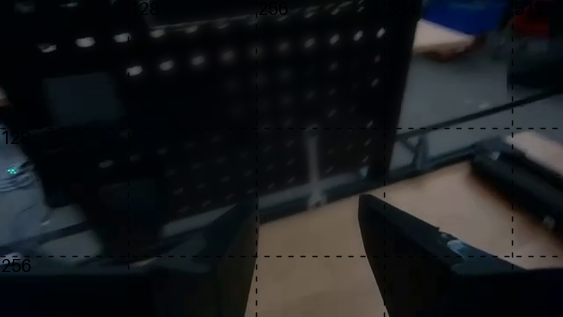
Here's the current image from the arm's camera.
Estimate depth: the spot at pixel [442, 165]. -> 0.53 m
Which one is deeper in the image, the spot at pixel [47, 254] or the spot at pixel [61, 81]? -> the spot at pixel [47, 254]
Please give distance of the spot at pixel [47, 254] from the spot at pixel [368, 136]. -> 0.50 m
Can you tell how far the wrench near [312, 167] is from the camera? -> 0.41 m
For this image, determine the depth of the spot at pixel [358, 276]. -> 0.37 m
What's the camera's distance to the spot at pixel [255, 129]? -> 0.36 m
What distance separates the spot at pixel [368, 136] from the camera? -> 0.43 m
